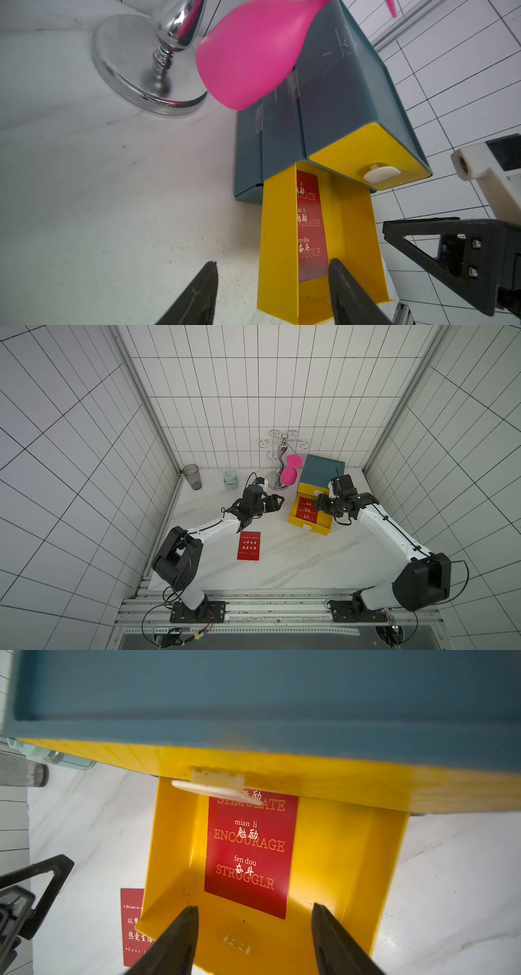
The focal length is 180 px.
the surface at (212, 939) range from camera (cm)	16.7
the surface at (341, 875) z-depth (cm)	16.4
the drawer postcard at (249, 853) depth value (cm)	19.3
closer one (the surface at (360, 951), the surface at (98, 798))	surface at (360, 951)
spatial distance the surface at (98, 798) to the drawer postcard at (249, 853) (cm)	41.0
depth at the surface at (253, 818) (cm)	19.1
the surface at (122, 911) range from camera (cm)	36.9
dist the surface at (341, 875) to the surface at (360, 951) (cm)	10.8
